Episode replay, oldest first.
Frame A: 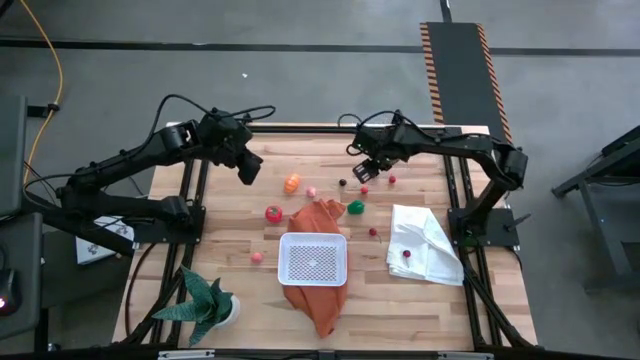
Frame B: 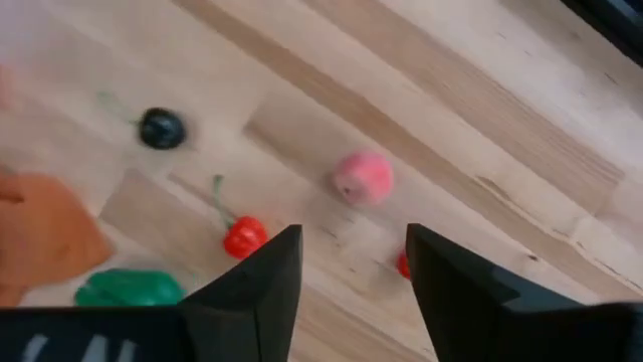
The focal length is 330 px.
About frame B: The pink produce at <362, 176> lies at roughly 20.1 centimetres from the camera.
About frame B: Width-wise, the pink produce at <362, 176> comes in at 3.9 centimetres.
